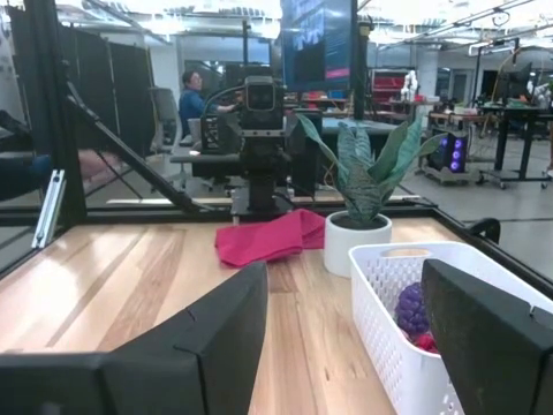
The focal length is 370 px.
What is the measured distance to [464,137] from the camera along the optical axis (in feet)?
14.937

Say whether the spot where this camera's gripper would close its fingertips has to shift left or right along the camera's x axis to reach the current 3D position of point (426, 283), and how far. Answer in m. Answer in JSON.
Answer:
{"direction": "right", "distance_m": 0.020}

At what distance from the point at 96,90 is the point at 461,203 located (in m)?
4.188

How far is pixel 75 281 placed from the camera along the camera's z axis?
53.7cm

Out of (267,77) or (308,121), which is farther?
(267,77)

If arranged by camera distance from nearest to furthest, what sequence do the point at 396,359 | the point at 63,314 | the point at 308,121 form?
1. the point at 396,359
2. the point at 63,314
3. the point at 308,121

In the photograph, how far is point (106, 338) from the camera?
0.413 metres

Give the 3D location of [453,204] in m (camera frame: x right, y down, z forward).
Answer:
(1.833, -0.031, 3.708)

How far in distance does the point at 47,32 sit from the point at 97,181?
304 mm

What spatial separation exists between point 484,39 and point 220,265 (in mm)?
5650

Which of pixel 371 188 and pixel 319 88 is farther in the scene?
pixel 319 88

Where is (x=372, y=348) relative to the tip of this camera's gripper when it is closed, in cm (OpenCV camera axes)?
(7.2, 11.5, 24.0)

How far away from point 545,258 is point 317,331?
285.3 centimetres

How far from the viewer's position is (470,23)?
4.749 metres

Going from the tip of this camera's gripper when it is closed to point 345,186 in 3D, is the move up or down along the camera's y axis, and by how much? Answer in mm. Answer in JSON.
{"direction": "up", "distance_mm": 48}

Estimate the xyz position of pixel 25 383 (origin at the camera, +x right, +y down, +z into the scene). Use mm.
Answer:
(-24, 17, 38)

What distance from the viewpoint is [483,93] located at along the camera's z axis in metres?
4.772

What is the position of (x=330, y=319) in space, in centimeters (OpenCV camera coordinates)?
(6.4, 13.2, 43.4)

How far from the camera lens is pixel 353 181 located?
497mm

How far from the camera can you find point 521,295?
32.7 cm

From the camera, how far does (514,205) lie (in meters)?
3.654

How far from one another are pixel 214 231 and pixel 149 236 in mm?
116

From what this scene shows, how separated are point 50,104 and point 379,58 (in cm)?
501.5

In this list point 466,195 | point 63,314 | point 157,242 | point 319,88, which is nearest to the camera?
point 63,314

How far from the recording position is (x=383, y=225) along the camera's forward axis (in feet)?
1.754

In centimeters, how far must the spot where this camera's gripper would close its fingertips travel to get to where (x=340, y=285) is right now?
41.9
